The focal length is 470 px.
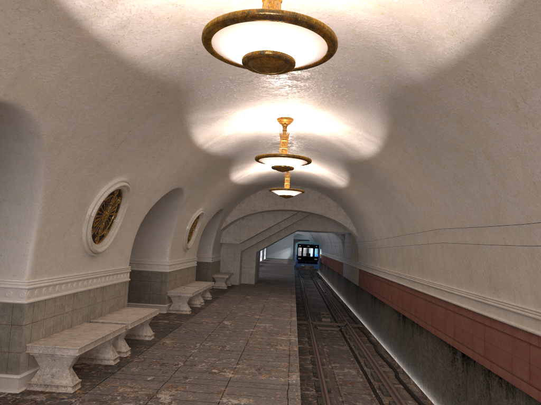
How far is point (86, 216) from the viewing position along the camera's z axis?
6.39 m

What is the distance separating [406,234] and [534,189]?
5523 millimetres

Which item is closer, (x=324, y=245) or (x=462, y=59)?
(x=462, y=59)

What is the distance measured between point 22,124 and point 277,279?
19.7 m

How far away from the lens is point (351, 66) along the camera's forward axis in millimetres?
5491

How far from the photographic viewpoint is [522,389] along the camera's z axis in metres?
5.23

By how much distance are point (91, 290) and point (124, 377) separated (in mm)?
1615

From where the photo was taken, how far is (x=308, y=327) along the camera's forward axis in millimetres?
15979

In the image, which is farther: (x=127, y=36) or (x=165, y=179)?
(x=165, y=179)

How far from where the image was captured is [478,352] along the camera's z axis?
6481mm

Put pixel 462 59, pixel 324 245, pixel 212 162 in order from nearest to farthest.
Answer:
pixel 462 59
pixel 212 162
pixel 324 245

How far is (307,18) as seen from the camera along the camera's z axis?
3.05 m

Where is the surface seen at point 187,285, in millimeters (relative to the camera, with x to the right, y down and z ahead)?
(-2302, 2302, 13045)

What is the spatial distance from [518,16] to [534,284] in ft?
9.85

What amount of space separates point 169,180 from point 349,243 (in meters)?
14.3

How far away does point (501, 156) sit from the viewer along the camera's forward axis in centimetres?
486

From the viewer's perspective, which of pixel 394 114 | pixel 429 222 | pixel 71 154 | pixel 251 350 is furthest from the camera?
pixel 429 222

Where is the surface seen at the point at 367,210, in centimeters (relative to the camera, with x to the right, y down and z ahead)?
(277, 22, 1330)

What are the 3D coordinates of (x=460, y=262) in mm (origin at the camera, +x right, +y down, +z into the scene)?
(2913, 920, 7187)

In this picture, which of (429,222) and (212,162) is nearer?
(429,222)

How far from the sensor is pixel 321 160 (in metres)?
11.6

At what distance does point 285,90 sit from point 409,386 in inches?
265

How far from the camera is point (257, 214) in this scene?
18.7 m
